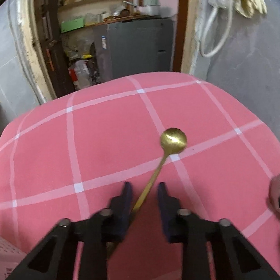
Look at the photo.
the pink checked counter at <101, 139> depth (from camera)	5.7 inches
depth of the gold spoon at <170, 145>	5.2 inches
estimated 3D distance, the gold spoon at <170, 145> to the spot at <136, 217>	2.9 inches
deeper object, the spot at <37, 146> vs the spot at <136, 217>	the spot at <37, 146>
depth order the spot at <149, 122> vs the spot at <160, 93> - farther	the spot at <160, 93>
